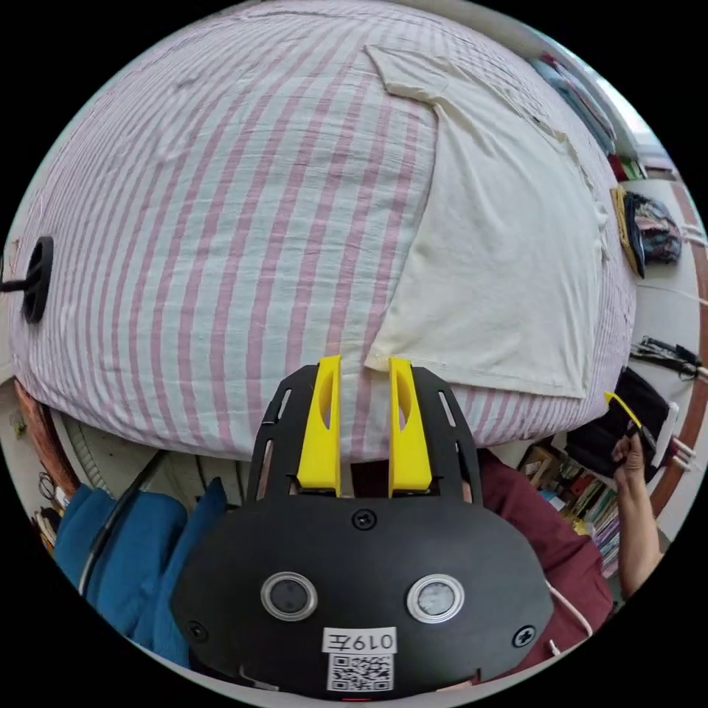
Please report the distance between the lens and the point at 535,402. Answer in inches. 11.5 in
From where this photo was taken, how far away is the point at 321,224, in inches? 7.4 in
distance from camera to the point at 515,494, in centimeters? 30.2 cm
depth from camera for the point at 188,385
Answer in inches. 7.2 in
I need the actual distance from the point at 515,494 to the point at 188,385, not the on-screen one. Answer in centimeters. 59.2 cm
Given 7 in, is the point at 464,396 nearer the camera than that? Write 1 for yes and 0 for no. 0
